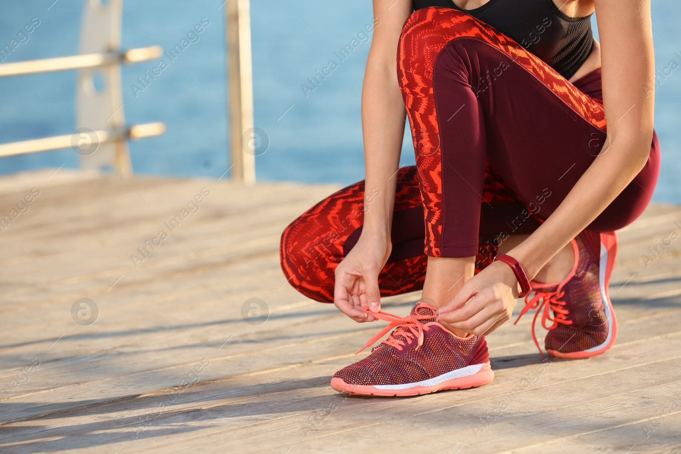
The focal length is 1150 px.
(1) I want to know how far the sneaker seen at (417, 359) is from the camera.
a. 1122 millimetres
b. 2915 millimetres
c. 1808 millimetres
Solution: c
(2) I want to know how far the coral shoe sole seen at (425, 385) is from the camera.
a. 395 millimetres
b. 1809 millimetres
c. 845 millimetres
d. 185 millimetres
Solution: b
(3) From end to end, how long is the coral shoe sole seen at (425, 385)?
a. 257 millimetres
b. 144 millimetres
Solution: a
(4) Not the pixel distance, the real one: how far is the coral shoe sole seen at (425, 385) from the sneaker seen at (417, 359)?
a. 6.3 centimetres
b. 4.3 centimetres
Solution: b
